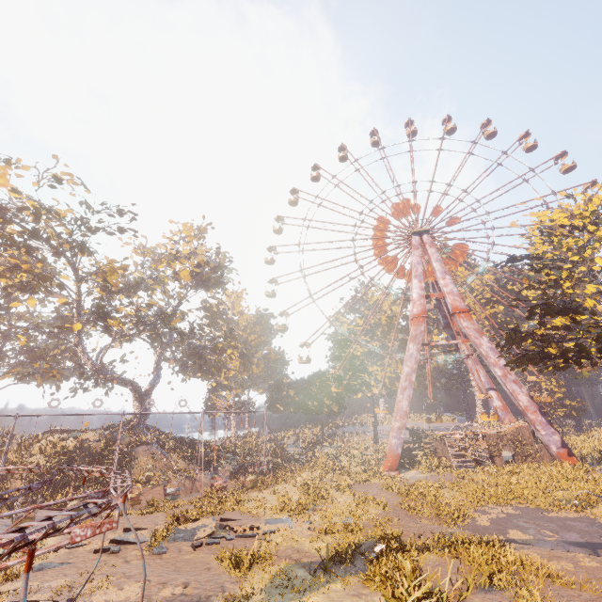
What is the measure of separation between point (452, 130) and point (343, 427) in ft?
192

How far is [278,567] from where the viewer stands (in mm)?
10891

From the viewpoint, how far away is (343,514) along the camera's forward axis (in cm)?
1625

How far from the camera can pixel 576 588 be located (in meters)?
8.84

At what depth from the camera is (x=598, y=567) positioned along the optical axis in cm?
1001

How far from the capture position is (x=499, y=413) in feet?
113

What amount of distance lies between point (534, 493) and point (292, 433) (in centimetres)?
4714

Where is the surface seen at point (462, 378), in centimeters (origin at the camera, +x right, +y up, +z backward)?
(3415, -1643, -6372)

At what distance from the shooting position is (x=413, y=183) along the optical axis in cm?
4494

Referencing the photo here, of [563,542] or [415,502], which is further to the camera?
[415,502]

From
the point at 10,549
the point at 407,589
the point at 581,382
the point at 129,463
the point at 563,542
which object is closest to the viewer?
the point at 10,549

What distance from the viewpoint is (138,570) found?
10781 millimetres

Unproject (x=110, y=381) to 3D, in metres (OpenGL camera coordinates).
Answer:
(-20.45, -8.63, -32.31)

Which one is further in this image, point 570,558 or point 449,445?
point 449,445

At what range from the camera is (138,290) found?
38062mm

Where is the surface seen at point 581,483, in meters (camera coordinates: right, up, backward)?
(19.37, -12.62, -20.77)

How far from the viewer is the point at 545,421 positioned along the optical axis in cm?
2684

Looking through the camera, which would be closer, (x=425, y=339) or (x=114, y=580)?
(x=114, y=580)

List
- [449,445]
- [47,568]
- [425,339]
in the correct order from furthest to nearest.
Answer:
[425,339], [449,445], [47,568]

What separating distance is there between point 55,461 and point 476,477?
34896 mm

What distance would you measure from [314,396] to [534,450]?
33970 millimetres

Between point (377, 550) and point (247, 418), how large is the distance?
63245 millimetres

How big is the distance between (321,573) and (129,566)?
23.3ft
